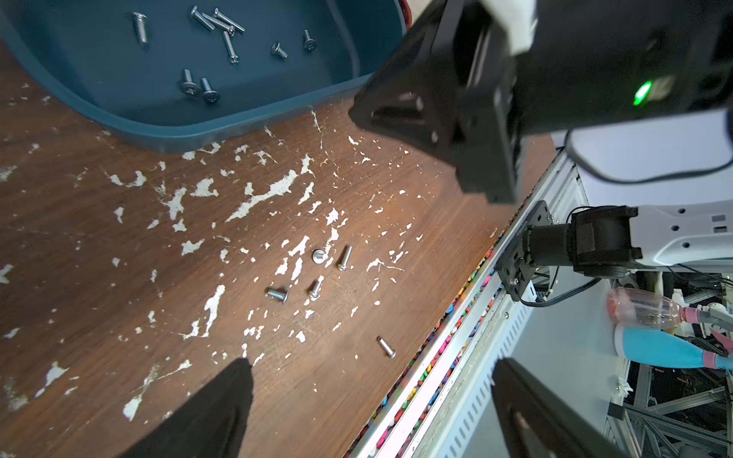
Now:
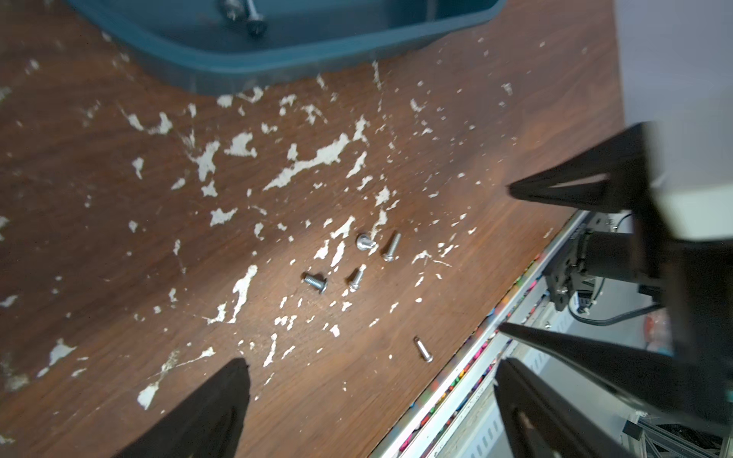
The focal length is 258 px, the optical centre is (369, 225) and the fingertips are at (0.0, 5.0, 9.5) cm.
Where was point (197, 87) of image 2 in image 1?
[165, 149]
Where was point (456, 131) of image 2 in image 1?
[392, 156]
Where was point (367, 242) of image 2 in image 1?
[322, 256]
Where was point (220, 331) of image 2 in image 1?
[195, 345]
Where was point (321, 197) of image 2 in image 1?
[277, 223]
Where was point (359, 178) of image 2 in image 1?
[309, 204]
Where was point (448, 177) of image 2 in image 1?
[390, 194]
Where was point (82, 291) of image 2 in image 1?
[73, 320]
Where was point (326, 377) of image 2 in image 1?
[296, 380]
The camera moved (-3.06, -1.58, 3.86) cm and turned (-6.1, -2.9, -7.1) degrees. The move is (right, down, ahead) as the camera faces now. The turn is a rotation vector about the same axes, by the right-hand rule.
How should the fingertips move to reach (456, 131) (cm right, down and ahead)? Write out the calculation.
In image 1: (392, 156)
Lens distortion: small
Without the rotation = (392, 156) rotated by (6.1, 2.9, 7.1) degrees = (417, 129)
Parallax in x = 417 - 456 = -39 px
Pixels from centre = 417 - 369 = 48 px
Depth = (focal length * move right - pixels from centre * move ahead) / parallax = (258 * (-3.06) - 48 * 3.86) / (-39) = (-789.48 - 185.28) / (-39) = -974.76 / (-39) = 25.0 cm
Right of the camera ≈ 8.4 cm
Down from the camera ≈ -8.6 cm
Offset = (right, down, depth) - fingertips = (8.4, -8.6, 25.0) - (0.0, 5.0, 9.5) = (8.4, -13.6, 15.5) cm
Would closing now pinch that exact spot? no
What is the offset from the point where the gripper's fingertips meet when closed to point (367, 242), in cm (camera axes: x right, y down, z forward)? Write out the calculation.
In image 1: (322, 256)
Lens distortion: small
Without the rotation = (322, 256) rotated by (6.1, 2.9, 7.1) degrees = (334, 223)
Parallax in x = 334 - 367 = -33 px
Pixels from centre = 334 - 369 = -35 px
Depth = (focal length * move right - pixels from centre * move ahead) / parallax = (258 * (-3.06) - (-35) * 3.86) / (-33) = (-789.48 - (-135.1)) / (-33) = -654.38 / (-33) = 19.8 cm
Right of the camera = (x - centre x) * depth / focal length = (367 - 369) * 19.8 / 258 = -0.2 cm
Down from the camera = (y - centre y) * depth / focal length = (242 - 225) * 19.8 / 258 = 1.3 cm
Offset = (right, down, depth) - fingertips = (-0.2, 1.3, 19.8) - (0.0, 5.0, 9.5) = (-0.2, -3.7, 10.3) cm
Would closing now pinch that exact spot? no
